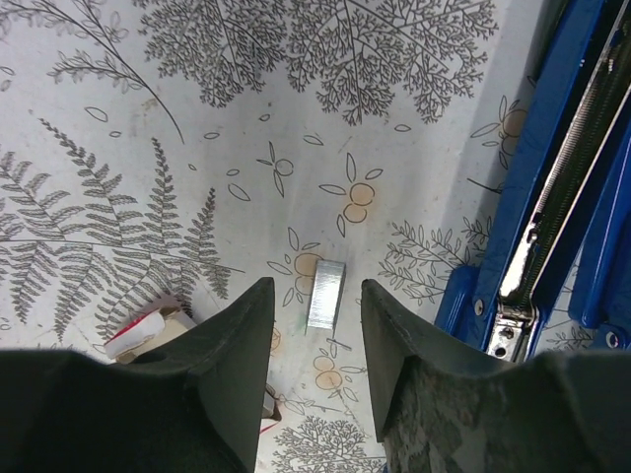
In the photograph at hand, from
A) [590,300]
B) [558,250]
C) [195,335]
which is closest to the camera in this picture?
[195,335]

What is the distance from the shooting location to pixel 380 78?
0.441ft

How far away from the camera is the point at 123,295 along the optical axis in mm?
171

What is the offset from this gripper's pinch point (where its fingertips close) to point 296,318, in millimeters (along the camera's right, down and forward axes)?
(-9, 16, 22)

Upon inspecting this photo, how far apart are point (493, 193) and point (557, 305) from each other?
0.197 ft

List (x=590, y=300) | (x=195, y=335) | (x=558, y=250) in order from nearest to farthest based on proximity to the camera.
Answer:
(x=195, y=335) < (x=558, y=250) < (x=590, y=300)

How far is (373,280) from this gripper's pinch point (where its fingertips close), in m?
0.022

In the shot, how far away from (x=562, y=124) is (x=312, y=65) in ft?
0.269

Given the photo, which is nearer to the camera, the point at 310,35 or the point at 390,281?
the point at 310,35

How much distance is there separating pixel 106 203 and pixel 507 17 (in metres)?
0.162

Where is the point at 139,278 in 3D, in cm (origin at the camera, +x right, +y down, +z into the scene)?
(-7.8, 1.6, 16.8)

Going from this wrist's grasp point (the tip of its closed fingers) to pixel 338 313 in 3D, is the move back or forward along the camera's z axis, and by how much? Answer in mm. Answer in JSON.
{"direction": "forward", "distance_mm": 20}

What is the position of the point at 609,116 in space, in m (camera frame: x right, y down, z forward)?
(0.085, -0.036, 0.111)

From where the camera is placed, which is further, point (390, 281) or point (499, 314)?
point (390, 281)

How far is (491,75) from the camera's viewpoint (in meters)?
0.132

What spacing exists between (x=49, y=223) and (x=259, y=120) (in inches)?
3.94

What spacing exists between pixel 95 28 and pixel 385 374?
147 millimetres

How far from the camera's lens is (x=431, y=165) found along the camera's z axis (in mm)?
144

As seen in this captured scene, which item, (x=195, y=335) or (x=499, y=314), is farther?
(x=499, y=314)

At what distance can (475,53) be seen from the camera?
0.130m

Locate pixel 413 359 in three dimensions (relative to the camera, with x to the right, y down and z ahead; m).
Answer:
(0.018, 0.023, 0.074)

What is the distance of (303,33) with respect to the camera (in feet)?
0.428

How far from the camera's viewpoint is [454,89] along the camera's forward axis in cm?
13.5

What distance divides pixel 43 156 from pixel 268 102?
3.63 inches

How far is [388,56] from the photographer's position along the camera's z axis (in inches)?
5.19

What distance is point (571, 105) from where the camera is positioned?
0.111 m

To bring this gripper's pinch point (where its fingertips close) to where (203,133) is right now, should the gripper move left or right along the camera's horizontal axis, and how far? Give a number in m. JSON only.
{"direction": "left", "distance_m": 0.043}
